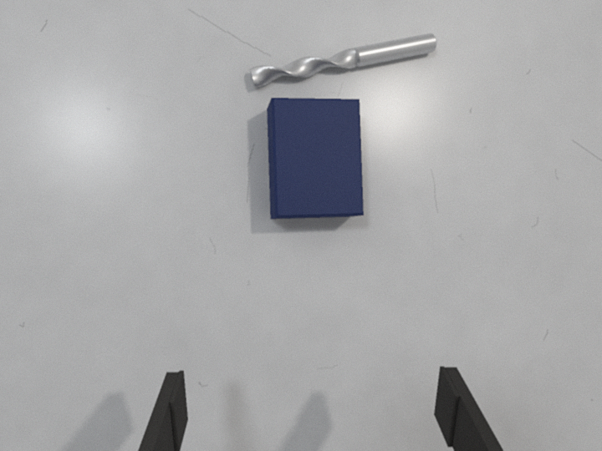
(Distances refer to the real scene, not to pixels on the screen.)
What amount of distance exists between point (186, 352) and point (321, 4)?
17.7 centimetres

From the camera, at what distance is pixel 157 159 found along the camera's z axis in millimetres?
217

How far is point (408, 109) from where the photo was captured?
23.9cm

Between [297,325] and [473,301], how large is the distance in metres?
0.091

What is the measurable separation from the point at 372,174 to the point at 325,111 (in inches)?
1.70

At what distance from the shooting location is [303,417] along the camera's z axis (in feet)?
0.744

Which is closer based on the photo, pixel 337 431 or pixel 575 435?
pixel 337 431

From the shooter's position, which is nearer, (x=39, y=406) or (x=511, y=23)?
(x=39, y=406)

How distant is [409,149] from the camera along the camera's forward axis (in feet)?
0.782

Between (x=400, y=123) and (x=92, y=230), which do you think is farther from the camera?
(x=400, y=123)

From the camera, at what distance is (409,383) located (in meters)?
0.236

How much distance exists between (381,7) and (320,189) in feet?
0.332

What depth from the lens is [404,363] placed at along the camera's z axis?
236mm

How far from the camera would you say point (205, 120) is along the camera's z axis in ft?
0.726

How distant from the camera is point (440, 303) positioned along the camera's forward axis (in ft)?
0.786

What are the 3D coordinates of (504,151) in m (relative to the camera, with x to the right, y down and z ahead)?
(0.105, -0.038, 0.247)

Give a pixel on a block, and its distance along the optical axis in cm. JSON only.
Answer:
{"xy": [314, 158], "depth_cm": 20.8}

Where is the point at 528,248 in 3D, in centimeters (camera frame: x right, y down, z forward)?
(11.8, 1.2, 24.9)
